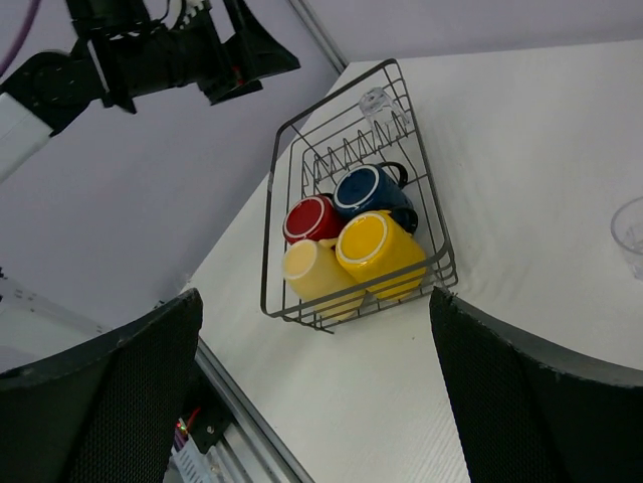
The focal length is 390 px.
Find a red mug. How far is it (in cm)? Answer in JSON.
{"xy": [313, 218], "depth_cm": 53.8}
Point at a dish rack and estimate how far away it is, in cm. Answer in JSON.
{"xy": [338, 141], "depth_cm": 80.7}
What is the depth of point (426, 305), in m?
0.494
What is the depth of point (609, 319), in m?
0.372
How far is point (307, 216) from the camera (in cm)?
54.9
